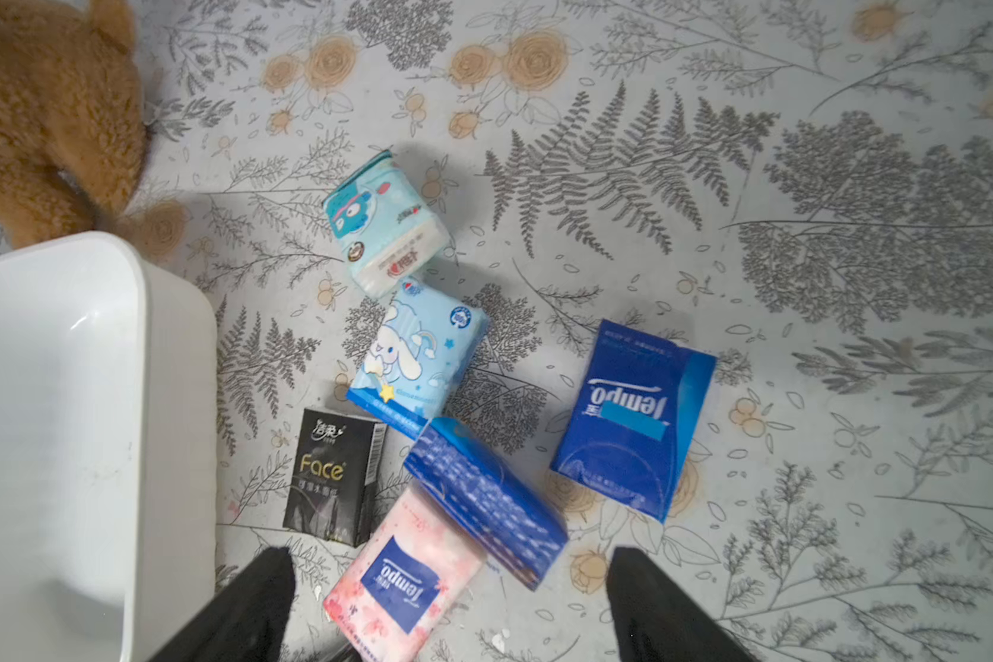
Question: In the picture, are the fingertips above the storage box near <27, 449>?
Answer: No.

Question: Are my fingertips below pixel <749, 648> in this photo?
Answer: No.

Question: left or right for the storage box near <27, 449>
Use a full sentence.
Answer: Relative to the end effector, the storage box near <27, 449> falls on the left.

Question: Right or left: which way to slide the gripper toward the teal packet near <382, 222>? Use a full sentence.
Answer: In the photo, the teal packet near <382, 222> is found to the left of the gripper.

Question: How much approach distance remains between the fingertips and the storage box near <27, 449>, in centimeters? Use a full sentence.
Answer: Looking down the gripper's axis, the fingertips are behind the storage box near <27, 449> by 15.5 centimeters.

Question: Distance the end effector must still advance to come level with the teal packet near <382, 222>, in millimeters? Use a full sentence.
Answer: Counting only the direction the gripper points, the teal packet near <382, 222> is ahead of the jaw tips by 147 millimeters.

